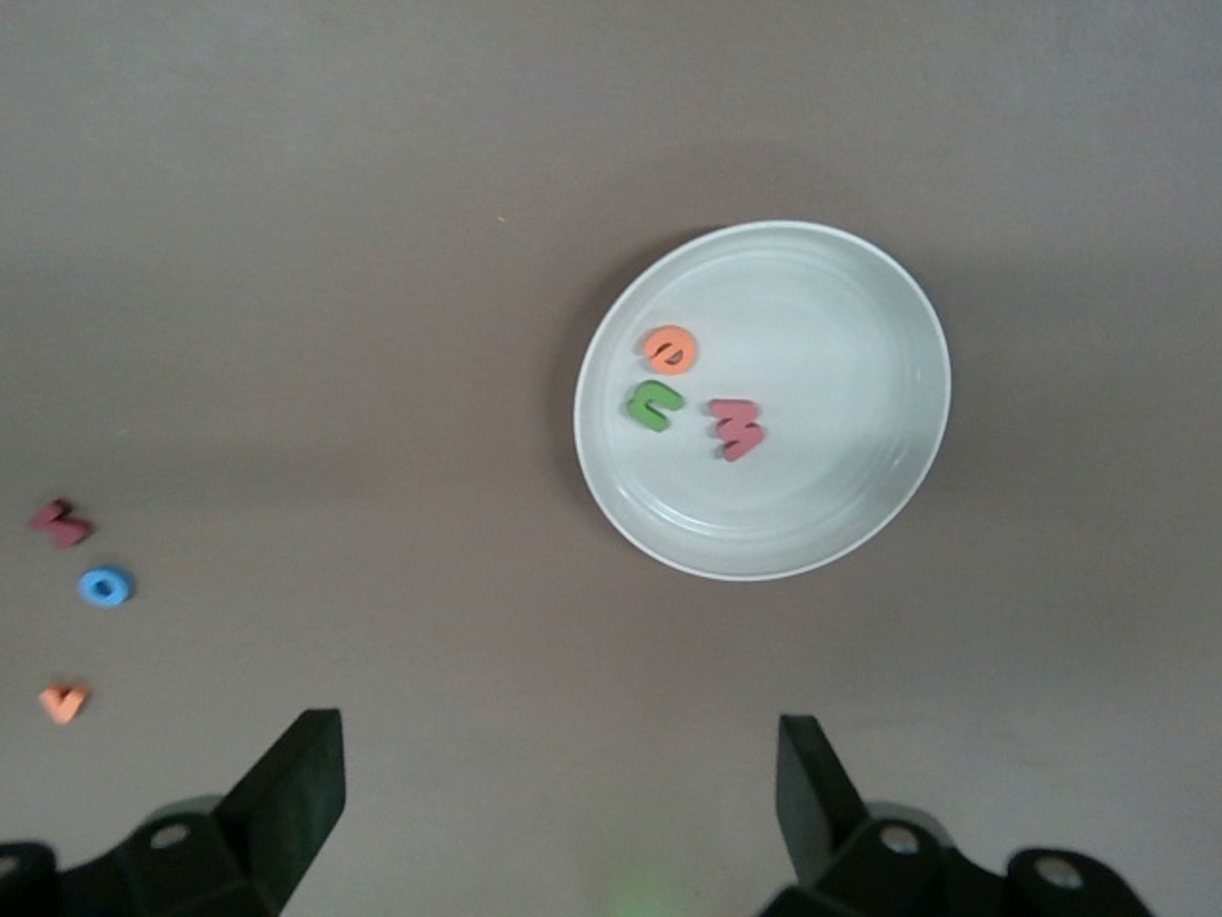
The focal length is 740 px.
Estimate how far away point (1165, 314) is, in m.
0.397
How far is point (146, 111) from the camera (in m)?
0.341
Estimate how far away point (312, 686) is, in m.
0.476
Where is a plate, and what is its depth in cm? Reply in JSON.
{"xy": [812, 329], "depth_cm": 38.8}
